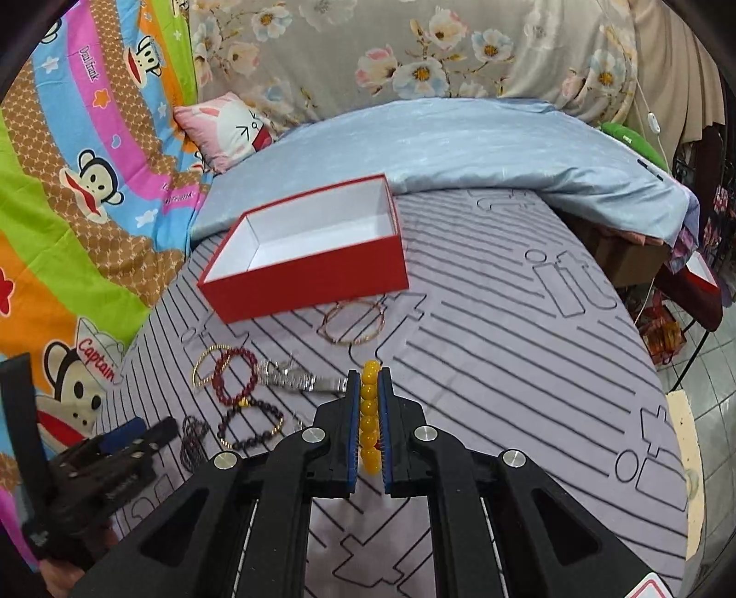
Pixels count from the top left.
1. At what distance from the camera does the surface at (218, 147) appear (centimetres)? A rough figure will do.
79 centimetres.
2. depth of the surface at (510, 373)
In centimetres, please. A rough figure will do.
20 centimetres.
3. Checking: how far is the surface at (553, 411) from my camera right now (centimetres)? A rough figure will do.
17 centimetres.
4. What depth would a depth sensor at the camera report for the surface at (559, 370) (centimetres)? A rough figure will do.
19 centimetres.
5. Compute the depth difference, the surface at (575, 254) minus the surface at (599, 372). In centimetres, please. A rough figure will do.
10 centimetres.
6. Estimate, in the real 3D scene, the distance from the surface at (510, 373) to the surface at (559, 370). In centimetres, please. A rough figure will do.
4 centimetres.
